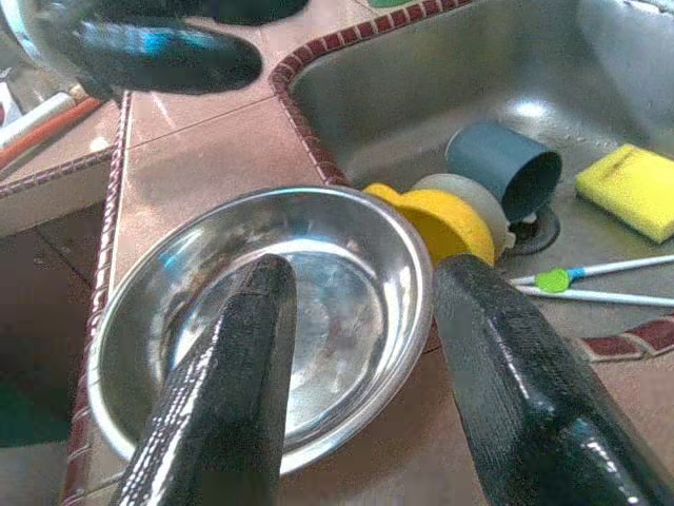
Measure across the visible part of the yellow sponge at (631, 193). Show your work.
Real size: about 6.7 cm
Edges: (618, 215), (656, 155)
Apparent size = sqrt((656 - 618)^2 + (215 - 155)^2) = 71 px
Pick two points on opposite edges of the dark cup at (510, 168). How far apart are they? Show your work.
Real size: about 10.8 cm
Edges: (462, 129), (548, 199)
Apparent size = sqrt((548 - 462)^2 + (199 - 129)^2) = 111 px
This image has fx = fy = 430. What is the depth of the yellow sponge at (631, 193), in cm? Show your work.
Distance from the camera = focal length * real size / apparent size = 430 * 6.7 / 71 = 40.6 cm
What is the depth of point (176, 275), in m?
0.22
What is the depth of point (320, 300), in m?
0.20
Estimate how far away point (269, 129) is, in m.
0.34
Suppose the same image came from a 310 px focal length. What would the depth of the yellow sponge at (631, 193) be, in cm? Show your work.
Distance from the camera = focal length * real size / apparent size = 310 * 6.7 / 71 = 29.3 cm
